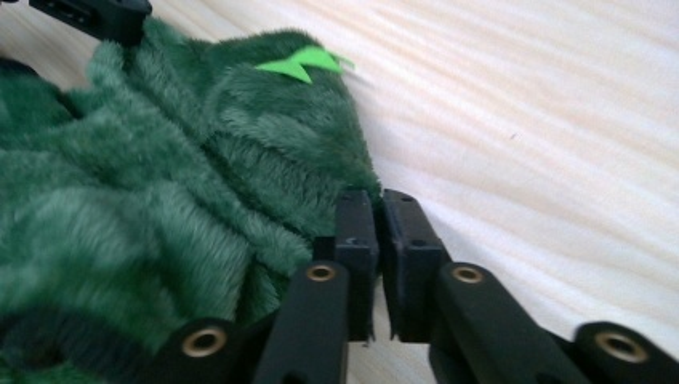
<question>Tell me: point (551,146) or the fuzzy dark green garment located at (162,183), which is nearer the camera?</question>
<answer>fuzzy dark green garment located at (162,183)</answer>
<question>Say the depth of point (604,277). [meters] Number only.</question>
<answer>0.124</answer>
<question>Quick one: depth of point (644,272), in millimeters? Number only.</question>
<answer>124</answer>
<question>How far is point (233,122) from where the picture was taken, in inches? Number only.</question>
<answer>4.3</answer>
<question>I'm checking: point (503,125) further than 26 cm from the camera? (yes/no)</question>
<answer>No</answer>
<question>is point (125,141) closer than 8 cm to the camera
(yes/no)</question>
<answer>No</answer>
